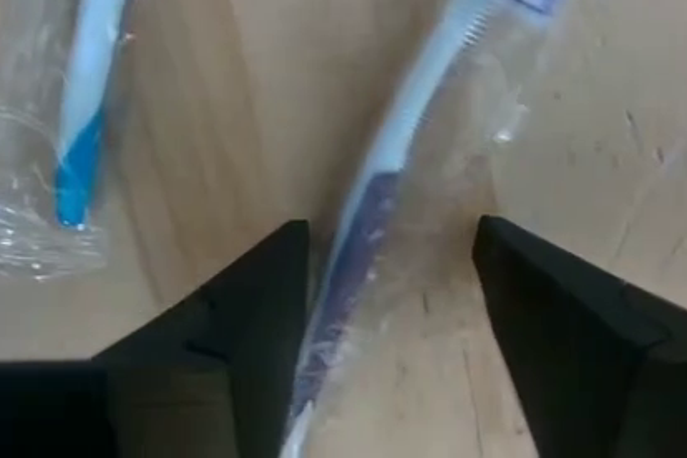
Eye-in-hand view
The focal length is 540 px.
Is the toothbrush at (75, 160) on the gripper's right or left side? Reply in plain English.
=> Looks like left.
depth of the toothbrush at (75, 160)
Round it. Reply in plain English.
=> That's 10 cm.
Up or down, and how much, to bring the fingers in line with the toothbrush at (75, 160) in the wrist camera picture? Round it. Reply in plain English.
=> A correction of 2 cm up.
